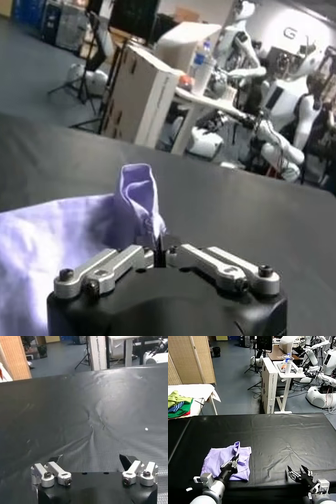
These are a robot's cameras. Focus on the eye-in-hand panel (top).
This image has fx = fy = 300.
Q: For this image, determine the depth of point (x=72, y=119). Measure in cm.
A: I'd say 278.2 cm.
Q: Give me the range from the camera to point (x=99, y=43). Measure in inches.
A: That's 136.3 in.
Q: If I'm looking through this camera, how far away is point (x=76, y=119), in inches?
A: Approximately 111.1 in.
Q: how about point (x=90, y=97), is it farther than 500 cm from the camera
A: no
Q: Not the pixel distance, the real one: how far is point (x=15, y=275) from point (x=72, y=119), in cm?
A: I get 272.5 cm.
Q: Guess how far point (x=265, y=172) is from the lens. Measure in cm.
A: 237.6 cm, roughly.
